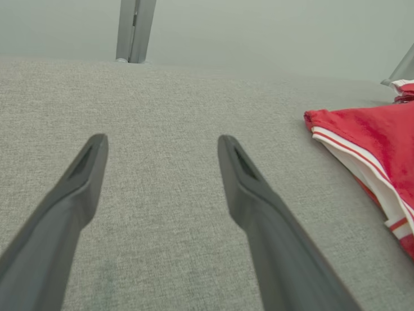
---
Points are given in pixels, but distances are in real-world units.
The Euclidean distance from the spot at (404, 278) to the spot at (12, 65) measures 40 cm.
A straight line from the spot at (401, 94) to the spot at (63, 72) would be 47 cm long.
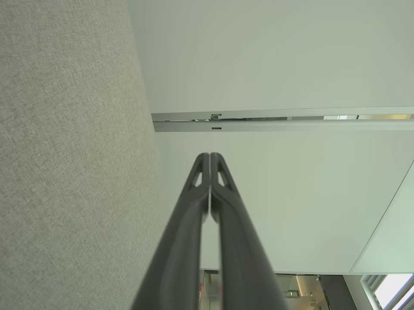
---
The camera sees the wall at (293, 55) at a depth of 58 cm.
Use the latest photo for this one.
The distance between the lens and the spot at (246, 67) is 60 cm.
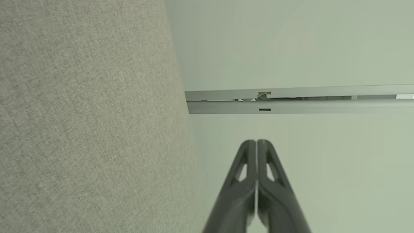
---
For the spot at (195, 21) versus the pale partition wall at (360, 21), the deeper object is the spot at (195, 21).
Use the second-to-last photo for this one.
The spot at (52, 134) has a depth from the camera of 18 cm.
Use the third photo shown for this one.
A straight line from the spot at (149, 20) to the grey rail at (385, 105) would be 60 cm long.
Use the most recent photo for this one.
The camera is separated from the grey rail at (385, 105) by 61 cm.
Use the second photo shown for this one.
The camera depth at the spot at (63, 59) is 19 cm.
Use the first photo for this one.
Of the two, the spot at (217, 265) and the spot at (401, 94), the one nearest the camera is the spot at (217, 265).
